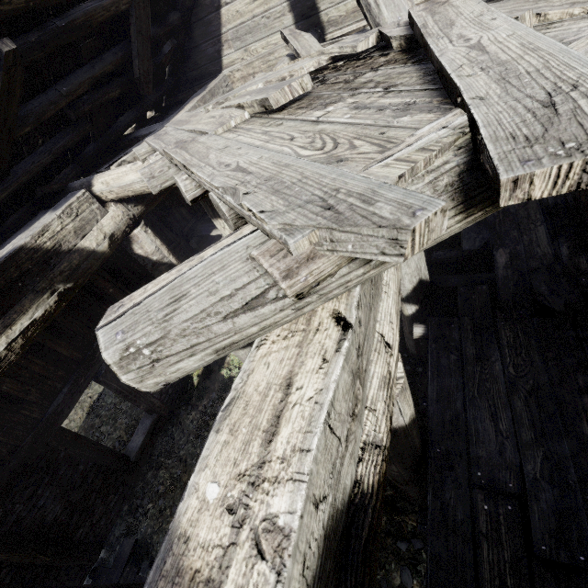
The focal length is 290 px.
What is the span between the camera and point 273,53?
6160 mm

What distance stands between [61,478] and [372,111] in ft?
27.9

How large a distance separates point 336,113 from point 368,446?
1.78 meters

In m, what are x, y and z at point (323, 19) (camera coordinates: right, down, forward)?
(0.57, -5.25, 5.63)

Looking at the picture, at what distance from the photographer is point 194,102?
584 cm

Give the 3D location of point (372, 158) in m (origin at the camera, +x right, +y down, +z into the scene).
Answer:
(0.31, -0.53, 1.14)

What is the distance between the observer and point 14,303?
11.0 feet

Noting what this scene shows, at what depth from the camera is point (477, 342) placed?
12.7 feet

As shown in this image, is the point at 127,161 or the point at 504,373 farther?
the point at 127,161

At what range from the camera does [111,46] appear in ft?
15.9

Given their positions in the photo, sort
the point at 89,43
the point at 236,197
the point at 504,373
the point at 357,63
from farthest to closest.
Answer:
the point at 89,43 > the point at 504,373 > the point at 357,63 > the point at 236,197

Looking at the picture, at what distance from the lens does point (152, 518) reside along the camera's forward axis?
7.64m

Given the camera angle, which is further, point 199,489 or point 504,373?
point 504,373

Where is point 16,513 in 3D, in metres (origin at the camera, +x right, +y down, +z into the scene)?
(-5.17, 4.09, 5.49)

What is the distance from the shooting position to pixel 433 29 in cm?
178

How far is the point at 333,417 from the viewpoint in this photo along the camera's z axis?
39.3 inches

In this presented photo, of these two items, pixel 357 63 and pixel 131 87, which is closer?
pixel 357 63

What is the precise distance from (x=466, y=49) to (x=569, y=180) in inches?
42.2

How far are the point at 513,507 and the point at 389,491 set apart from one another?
11.1 feet

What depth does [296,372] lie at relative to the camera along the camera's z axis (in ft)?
3.56

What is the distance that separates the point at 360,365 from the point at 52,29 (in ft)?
17.2

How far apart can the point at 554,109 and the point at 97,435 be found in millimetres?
12735

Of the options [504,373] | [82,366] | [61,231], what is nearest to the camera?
[504,373]
